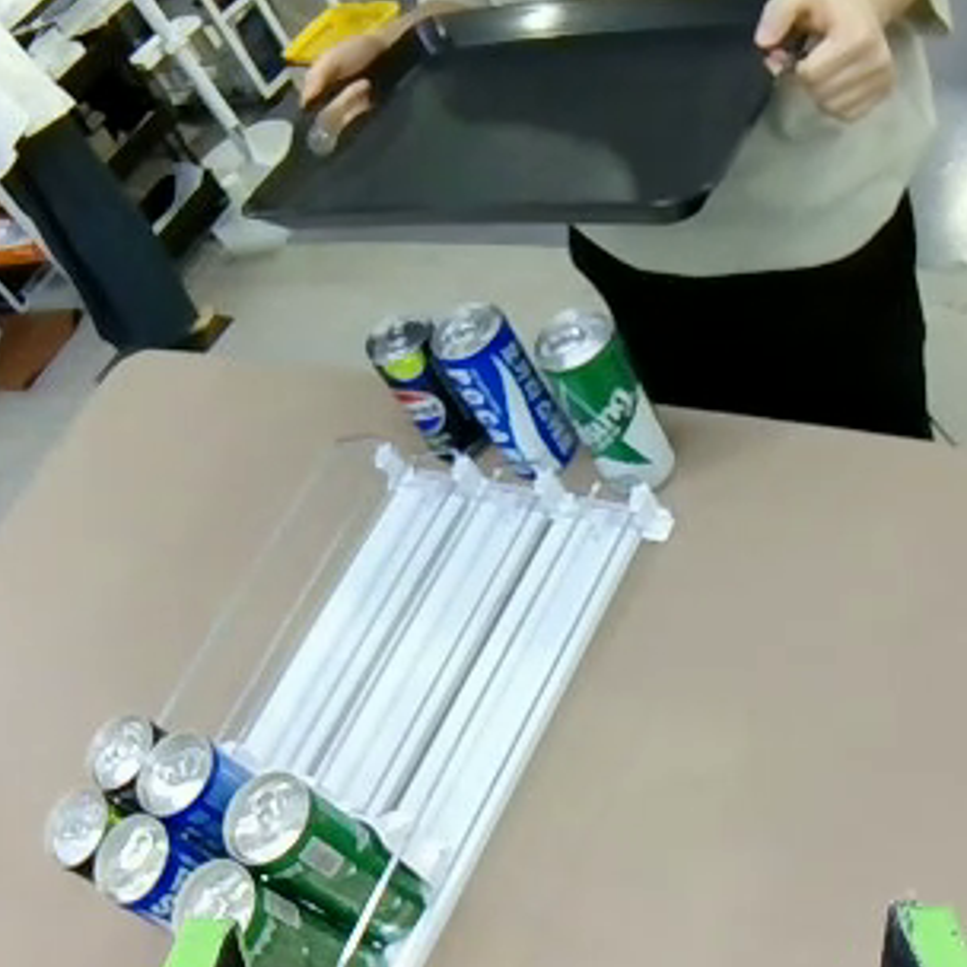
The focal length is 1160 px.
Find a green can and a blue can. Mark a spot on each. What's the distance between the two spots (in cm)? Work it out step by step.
Green can: at (306, 847), depth ≈ 55.3 cm
Blue can: at (192, 780), depth ≈ 59.1 cm
Offset in the image plane ≈ 7.7 cm
Depth offset = 59.1 - 55.3 = 3.8 cm
Total distance = √(offset in the image plane² + depth offset²) = √(7.7² + 3.8²) = 8.6 cm
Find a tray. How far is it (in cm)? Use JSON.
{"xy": [580, 112], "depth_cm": 74.1}
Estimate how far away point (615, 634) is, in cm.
72.0
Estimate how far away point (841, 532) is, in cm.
69.9
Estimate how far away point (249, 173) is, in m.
3.114
